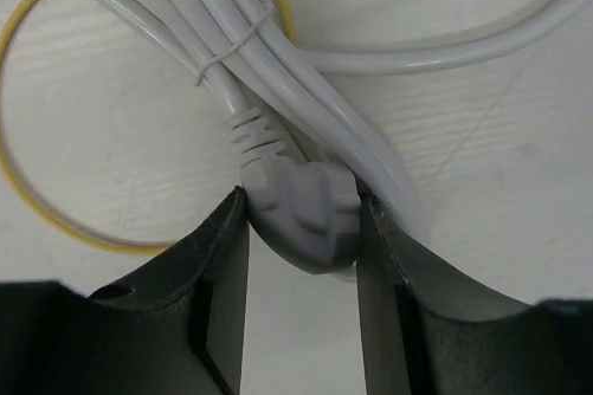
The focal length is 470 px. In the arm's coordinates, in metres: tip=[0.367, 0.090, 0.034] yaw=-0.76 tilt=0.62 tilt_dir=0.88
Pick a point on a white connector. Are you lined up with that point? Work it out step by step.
White connector: at (302, 205)
Where the gripper would land if lowered straight down: (303, 206)
Gap right in the picture: about 0.000 m
Gap up in the picture: about 0.004 m
Picture right, in the arm's axes = (cos(yaw), sin(yaw)) = (cos(-0.76), sin(-0.76)) = (0.725, -0.689)
Picture up, in the arm's axes = (-sin(yaw), cos(yaw)) = (0.689, 0.725)
Move = gap right * picture right + gap up * picture up = 0.000 * (0.725, -0.689) + 0.004 * (0.689, 0.725) = (0.003, 0.003) m
New position = tip + move = (0.367, 0.090) + (0.003, 0.003) = (0.370, 0.093) m
Distance to move = sqrt(0.003^2 + 0.003^2) = 0.004 m
Lined up (within 0.02 m)? 0.004 < 0.02, so yes
